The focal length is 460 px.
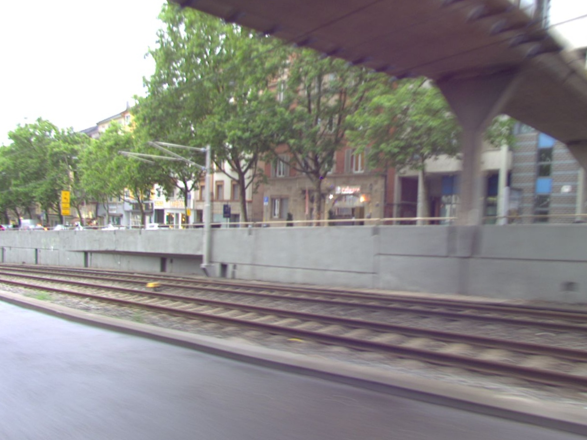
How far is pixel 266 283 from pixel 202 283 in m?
3.92

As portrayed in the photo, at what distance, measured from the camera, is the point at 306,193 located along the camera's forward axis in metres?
41.1

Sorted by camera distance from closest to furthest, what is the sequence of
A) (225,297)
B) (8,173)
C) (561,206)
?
(225,297), (561,206), (8,173)

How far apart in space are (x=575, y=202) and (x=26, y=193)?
8480cm

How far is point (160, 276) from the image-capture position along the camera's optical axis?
26.1 metres

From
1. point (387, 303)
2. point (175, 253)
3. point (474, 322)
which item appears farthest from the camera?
point (175, 253)

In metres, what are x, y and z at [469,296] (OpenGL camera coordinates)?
(4.83, -2.04, -12.26)

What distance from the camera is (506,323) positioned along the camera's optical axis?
832 centimetres

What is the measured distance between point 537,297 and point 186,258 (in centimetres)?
1628

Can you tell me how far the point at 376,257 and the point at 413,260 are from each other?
1.33m

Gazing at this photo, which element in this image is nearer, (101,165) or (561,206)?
(561,206)

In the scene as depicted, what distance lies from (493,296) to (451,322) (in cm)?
341

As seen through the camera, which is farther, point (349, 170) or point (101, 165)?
point (101, 165)

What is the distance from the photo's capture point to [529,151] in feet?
90.9

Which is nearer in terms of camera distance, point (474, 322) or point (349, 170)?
point (474, 322)

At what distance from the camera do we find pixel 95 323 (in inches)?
368

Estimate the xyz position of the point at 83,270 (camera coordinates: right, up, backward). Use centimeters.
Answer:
(-1440, -344, -3326)

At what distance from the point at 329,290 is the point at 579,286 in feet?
25.8

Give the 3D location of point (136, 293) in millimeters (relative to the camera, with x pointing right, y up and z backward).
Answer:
(-6013, -2774, -18438)

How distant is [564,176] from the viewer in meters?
26.2

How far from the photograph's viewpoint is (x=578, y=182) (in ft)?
83.7

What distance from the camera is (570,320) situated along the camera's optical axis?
885cm

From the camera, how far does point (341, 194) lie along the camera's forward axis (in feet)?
126
